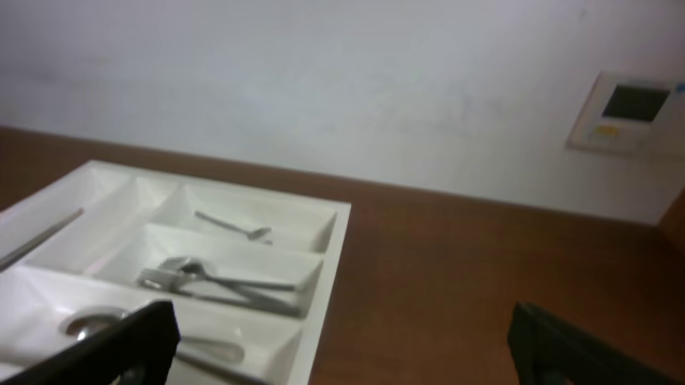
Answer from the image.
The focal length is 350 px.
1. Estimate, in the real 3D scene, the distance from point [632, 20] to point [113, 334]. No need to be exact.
70 cm
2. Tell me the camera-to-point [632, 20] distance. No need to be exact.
50 cm
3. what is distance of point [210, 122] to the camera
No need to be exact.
68 cm
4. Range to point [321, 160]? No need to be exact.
69 cm
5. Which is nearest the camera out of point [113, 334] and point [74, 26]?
point [113, 334]
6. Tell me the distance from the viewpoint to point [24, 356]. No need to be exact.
34 cm
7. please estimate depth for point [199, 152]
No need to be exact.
72 cm
